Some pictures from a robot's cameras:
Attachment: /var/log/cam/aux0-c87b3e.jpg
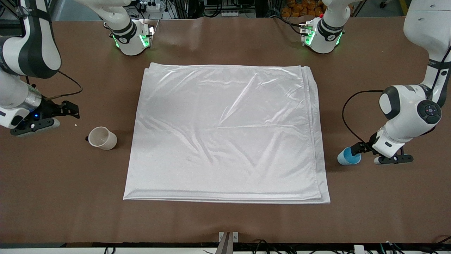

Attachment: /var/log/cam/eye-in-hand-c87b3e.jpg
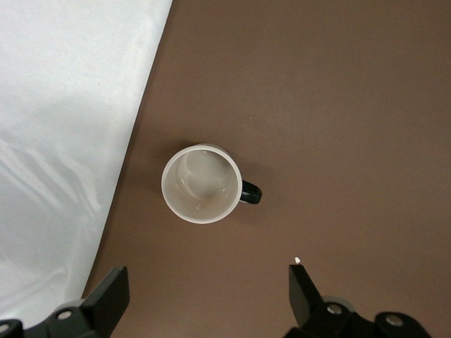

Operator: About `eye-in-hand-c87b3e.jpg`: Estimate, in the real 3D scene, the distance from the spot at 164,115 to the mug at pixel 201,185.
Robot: About 11.5 centimeters apart.
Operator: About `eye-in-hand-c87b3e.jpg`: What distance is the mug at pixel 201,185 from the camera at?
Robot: Looks like 40.7 centimeters.
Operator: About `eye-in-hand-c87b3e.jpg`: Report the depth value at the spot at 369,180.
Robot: Looks like 40.9 centimeters.
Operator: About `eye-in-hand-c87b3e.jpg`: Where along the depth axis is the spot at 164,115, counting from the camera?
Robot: 39.1 centimeters.
